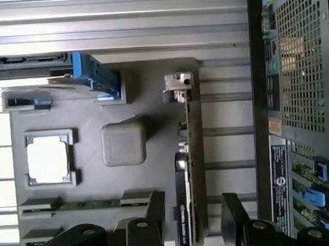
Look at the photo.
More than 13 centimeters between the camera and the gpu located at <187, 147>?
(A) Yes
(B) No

A

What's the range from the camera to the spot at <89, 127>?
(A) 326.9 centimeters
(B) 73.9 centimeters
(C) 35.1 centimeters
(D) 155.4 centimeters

C

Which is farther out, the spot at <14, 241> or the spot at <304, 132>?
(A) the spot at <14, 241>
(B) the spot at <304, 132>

A

